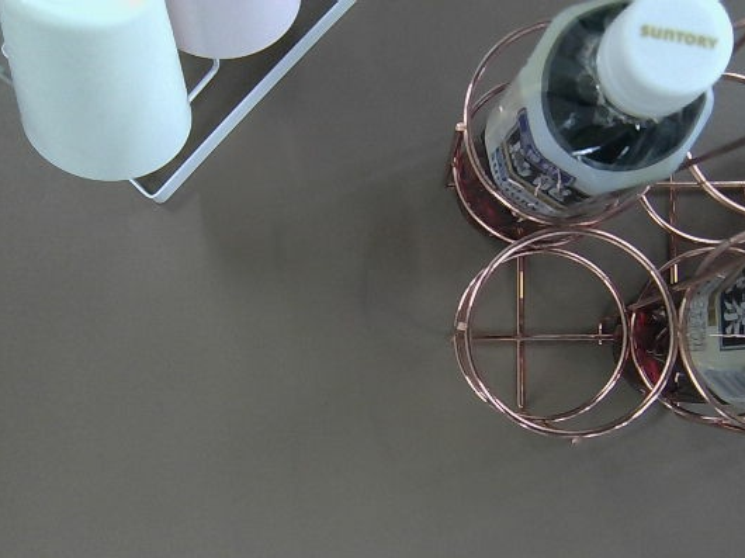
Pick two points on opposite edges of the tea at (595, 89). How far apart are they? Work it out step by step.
Actual span ≈ 6.5 cm
Edges: (535, 49), (687, 151)
Span in pixels = √((687 - 535)² + (151 - 49)²) = 183 px
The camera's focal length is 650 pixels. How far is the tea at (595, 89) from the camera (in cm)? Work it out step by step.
Depth = focal length × actual span / span in pixels = 650 × 6.5 / 183 = 23.1 cm
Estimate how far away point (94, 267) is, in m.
0.381
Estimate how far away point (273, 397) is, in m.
0.376
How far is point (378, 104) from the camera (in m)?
0.377
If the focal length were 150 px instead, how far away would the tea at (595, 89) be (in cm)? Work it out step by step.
Depth = focal length × actual span / span in pixels = 150 × 6.5 / 183 = 5.3 cm
